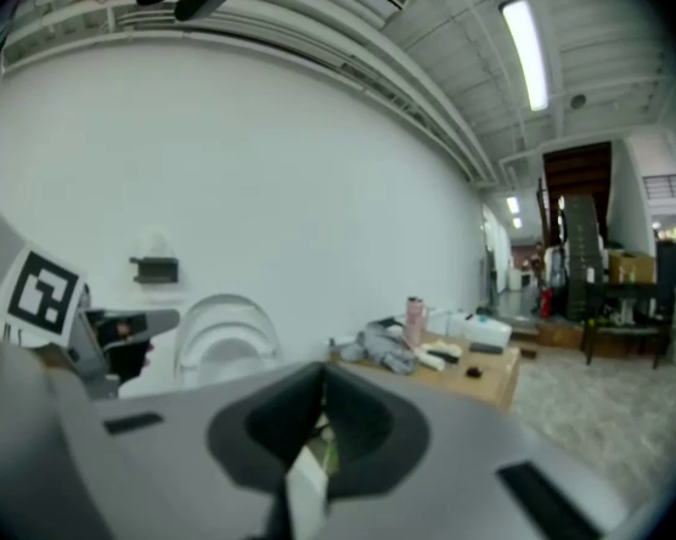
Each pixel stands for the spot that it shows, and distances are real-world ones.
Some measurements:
The distance separating the point at (399, 141) and the point at (412, 247) is roughly 1.0 metres.
The point at (405, 230) has a depth from the camera of 1.5 metres.
The point at (235, 147) and the point at (411, 235) are 1.4 metres apart.
